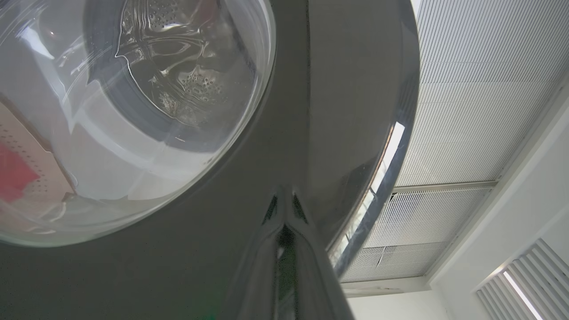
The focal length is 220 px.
What is the depth value of point (511, 111) in feet?
Answer: Relative to the camera, point (511, 111) sits at a depth of 4 feet.
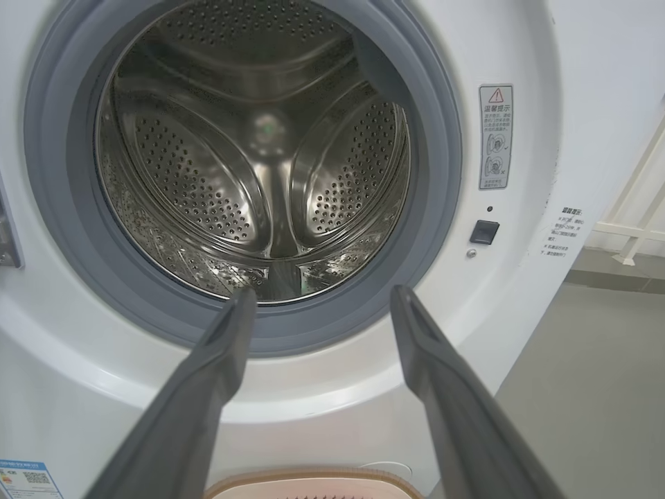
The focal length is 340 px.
What is the depth value of point (459, 225) in feet?
Answer: Relative to the camera, point (459, 225) sits at a depth of 1 foot.
